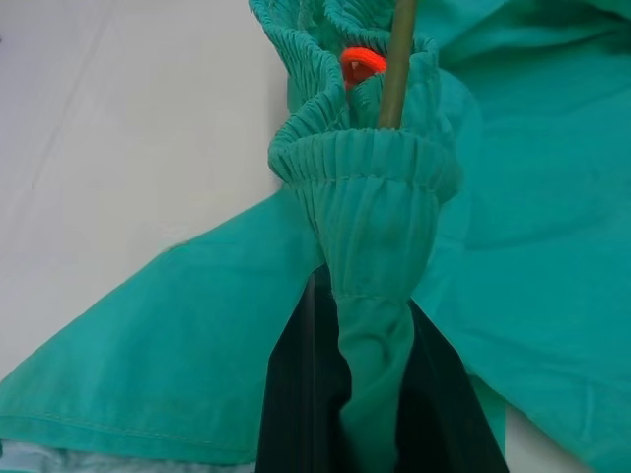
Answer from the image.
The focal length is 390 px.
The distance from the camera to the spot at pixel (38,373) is fourteen centimetres.
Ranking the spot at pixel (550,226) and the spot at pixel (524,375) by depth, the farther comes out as the spot at pixel (550,226).
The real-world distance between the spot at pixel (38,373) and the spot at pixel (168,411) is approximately five centimetres.
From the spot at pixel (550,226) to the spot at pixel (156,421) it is sixteen centimetres.
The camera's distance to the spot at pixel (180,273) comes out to fifteen centimetres.
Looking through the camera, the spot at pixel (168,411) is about thirteen centimetres away.
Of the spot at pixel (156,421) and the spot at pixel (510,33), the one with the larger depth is the spot at pixel (510,33).
